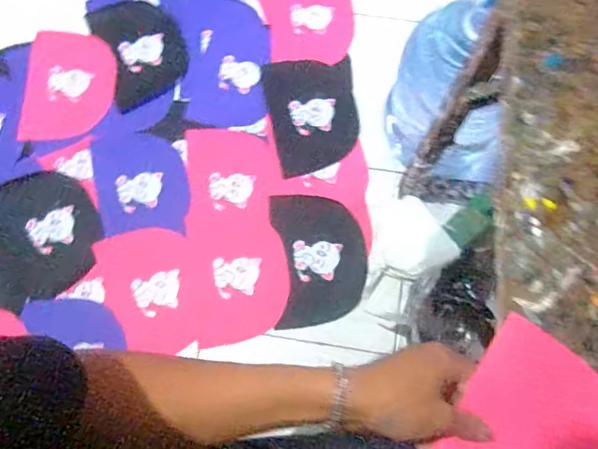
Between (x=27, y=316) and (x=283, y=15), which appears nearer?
(x=27, y=316)

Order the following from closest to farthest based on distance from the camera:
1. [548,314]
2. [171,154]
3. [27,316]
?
[548,314], [27,316], [171,154]

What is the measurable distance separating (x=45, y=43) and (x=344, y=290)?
3.043 feet

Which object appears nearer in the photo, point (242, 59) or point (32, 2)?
point (242, 59)

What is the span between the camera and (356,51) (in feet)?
3.93

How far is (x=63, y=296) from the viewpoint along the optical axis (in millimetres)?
1038

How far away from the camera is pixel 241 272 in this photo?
1.07m

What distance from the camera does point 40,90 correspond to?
1.18m

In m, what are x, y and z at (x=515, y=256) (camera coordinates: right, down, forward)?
(0.188, 0.028, 0.432)

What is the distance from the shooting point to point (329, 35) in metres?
1.22

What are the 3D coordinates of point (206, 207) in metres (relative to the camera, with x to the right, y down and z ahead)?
(-0.207, -0.039, 1.110)

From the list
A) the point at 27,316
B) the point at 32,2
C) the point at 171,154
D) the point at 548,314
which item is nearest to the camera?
the point at 548,314

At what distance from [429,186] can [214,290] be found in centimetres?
51.2

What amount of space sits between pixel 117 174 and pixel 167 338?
1.283 feet

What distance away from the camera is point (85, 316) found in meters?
1.03

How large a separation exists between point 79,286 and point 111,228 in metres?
0.14

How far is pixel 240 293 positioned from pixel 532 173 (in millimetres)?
722

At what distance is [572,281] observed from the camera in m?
0.42

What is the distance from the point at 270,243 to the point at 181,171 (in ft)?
0.88

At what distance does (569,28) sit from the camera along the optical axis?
49.3cm

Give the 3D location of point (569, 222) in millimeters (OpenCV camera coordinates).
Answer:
(238, -2, 438)

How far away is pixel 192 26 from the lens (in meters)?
1.23

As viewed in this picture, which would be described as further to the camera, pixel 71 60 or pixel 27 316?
pixel 71 60
